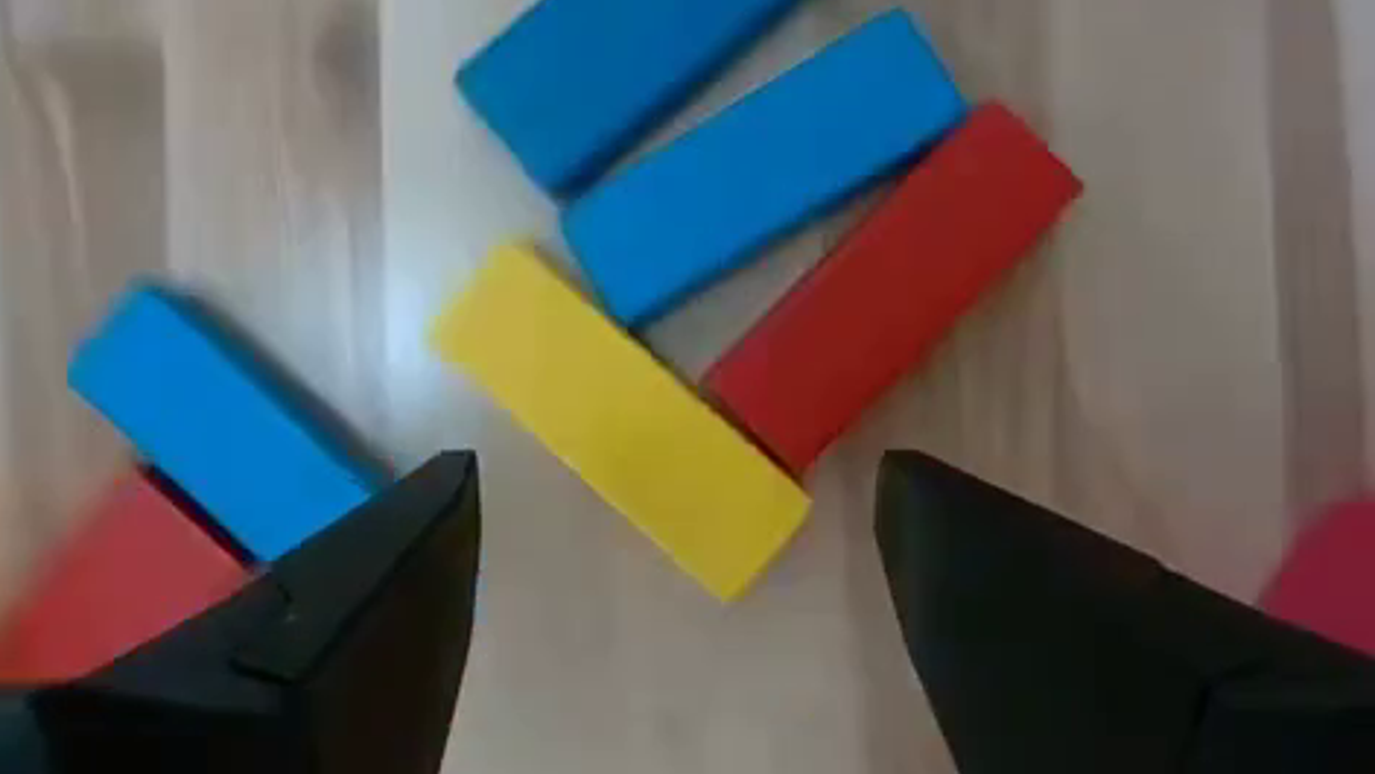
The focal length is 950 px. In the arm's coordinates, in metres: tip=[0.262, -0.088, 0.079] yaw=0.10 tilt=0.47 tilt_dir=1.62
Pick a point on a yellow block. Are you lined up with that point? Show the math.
Yellow block: at (620, 416)
Where the gripper would land: (640, 482)
Gap right in the image ≈ -0.004 m
Gap up in the image ≈ 0.011 m
Image right, in the arm's axes = (cos(yaw), sin(yaw)) = (cos(0.10), sin(0.10)) = (0.995, 0.100)
Image up, in the arm's axes = (-sin(yaw), cos(yaw)) = (-0.100, 0.995)
Move = gap right × image right + gap up × image up = -0.004 × (0.995, 0.100) + 0.011 × (-0.100, 0.995) = (-0.005, 0.011) m
Goal = tip + move = (0.262, -0.088) + (-0.005, 0.011) = (0.257, -0.077) m
Length of the move = √((-0.005)² + 0.011²) = 0.012 m
Lined up (within 0.02 m)? 0.012 < 0.02, so yes
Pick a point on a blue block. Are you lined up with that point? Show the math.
Blue block: at (766, 159)
Where the gripper would land: (640, 482)
Gap right in the image ≈ 0.023 m
Gap up in the image ≈ 0.057 m
Image right, in the arm's axes = (cos(yaw), sin(yaw)) = (cos(0.10), sin(0.10)) = (0.995, 0.100)
Image up, in the arm's axes = (-sin(yaw), cos(yaw)) = (-0.100, 0.995)
Move = gap right × image right + gap up × image up = 0.023 × (0.995, 0.100) + 0.057 × (-0.100, 0.995) = (0.017, 0.059) m
Goal = tip + move = (0.262, -0.088) + (0.017, 0.059) = (0.279, -0.029) m
Length of the move = √(0.017² + 0.059²) = 0.061 m
Lined up (within 0.02 m)? 0.061 ≥ 0.02, so no
